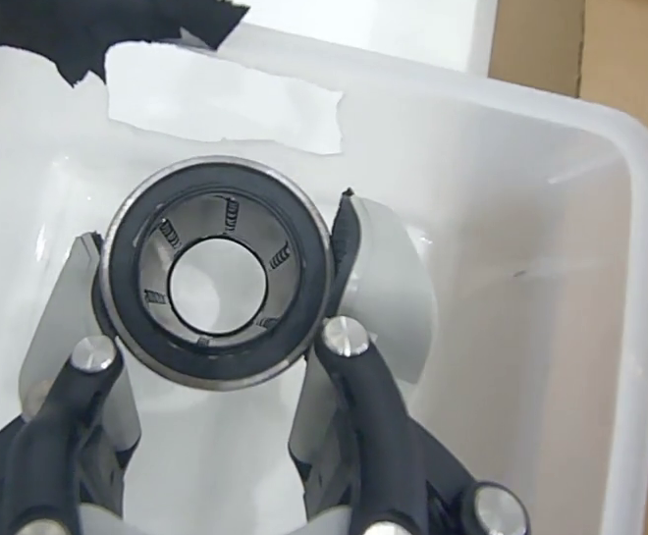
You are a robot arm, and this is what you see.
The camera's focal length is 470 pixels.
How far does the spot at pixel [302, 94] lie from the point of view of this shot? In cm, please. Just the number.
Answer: 12.6
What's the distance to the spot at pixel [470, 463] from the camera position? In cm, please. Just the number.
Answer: 17.2
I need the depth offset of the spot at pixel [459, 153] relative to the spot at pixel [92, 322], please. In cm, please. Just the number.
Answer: 5.9
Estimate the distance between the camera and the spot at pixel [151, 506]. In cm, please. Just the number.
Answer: 18.3
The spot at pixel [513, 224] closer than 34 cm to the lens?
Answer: Yes
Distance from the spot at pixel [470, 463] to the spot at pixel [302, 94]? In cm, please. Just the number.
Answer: 13.4
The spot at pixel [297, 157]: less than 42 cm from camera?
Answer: Yes
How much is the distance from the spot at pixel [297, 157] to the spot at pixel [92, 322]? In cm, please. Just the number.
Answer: 10.1
